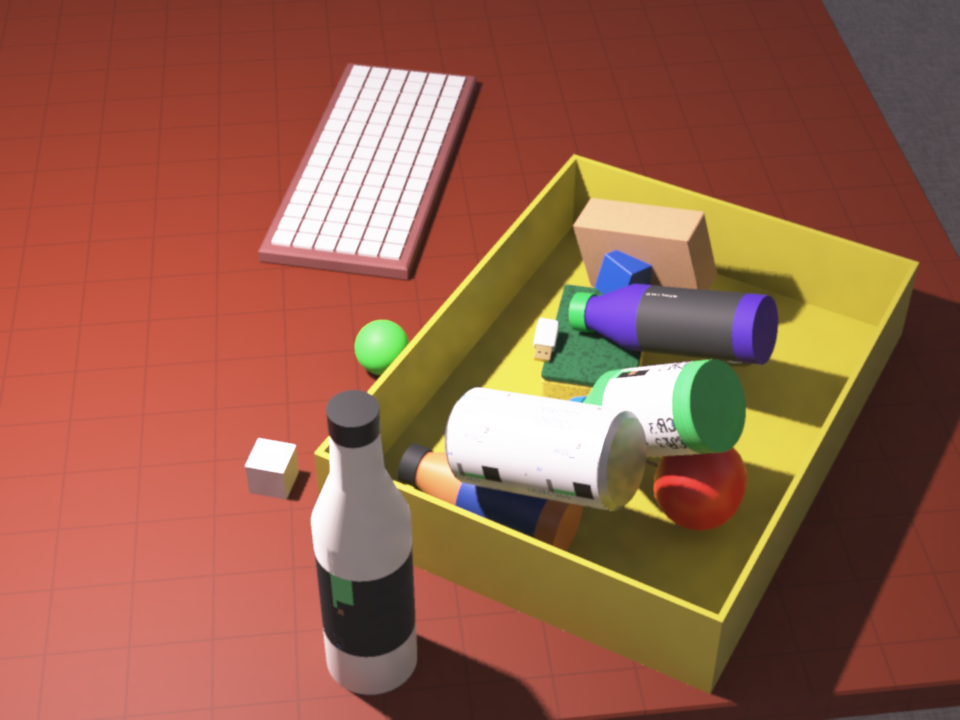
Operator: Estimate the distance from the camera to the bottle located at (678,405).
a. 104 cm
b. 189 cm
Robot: a
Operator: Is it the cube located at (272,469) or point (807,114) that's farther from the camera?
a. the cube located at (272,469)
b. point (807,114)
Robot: b
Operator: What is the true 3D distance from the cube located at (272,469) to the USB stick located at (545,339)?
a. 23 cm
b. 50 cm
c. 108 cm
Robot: a
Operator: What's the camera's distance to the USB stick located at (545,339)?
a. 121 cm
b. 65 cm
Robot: a
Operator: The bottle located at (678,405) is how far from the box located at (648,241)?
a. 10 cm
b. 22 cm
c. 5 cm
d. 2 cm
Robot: b
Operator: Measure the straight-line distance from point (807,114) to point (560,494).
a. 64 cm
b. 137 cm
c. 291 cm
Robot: a
